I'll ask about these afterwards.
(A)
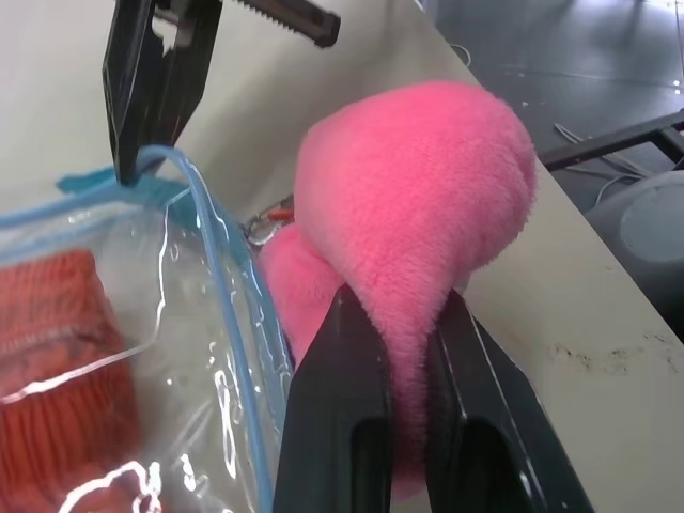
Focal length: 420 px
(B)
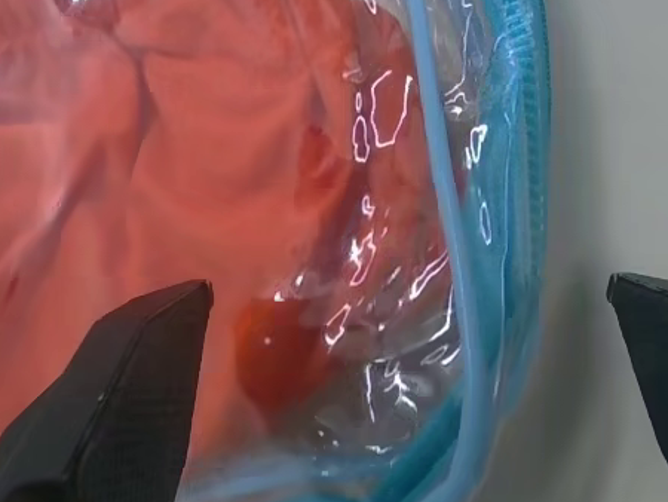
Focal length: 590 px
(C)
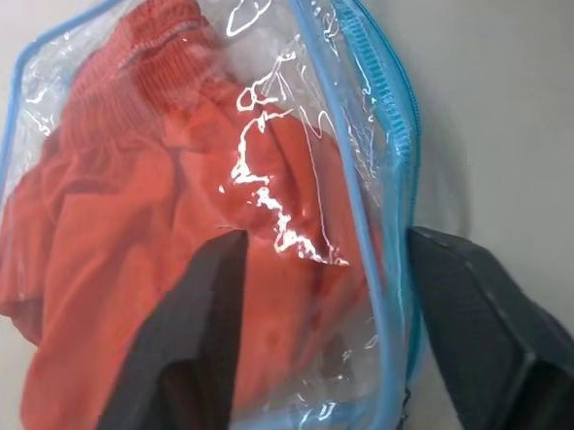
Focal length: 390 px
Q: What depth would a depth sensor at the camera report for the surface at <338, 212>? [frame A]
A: approximately 7.8 cm
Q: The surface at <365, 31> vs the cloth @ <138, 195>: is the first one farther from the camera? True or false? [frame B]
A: false
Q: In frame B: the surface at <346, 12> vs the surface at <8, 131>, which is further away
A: the surface at <8, 131>
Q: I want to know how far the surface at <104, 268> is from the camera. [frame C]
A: approximately 14.9 cm
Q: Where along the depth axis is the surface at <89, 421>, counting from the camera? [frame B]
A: approximately 6.2 cm
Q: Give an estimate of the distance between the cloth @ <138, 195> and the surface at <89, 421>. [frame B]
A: approximately 9.4 cm
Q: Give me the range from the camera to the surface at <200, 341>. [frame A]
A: approximately 15.5 cm
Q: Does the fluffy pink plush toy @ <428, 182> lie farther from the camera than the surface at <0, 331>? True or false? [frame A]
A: false
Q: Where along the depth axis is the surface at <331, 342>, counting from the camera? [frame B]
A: approximately 11.4 cm
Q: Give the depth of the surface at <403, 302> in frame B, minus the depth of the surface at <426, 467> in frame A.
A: 4.3 cm
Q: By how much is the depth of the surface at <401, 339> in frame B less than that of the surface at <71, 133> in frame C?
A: 6.1 cm
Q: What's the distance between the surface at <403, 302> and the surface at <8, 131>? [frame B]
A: approximately 13.1 cm
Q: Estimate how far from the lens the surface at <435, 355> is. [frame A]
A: approximately 6.3 cm
